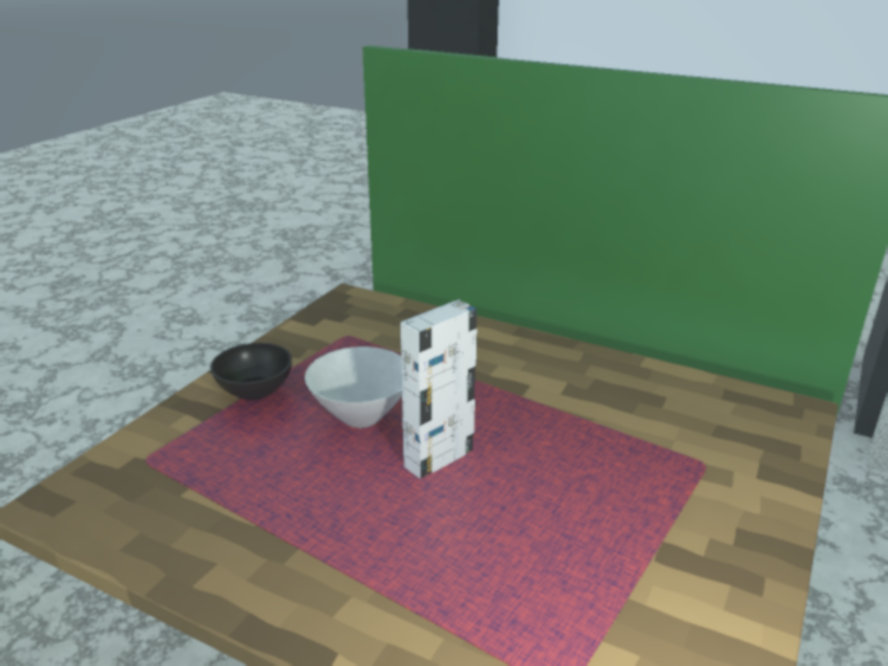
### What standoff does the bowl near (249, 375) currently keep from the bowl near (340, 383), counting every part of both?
51 mm

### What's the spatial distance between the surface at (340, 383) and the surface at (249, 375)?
158 mm

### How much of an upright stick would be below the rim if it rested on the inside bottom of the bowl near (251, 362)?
43 mm

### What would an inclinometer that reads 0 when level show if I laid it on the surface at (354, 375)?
56 degrees

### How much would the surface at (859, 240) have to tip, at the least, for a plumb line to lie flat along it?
0 degrees

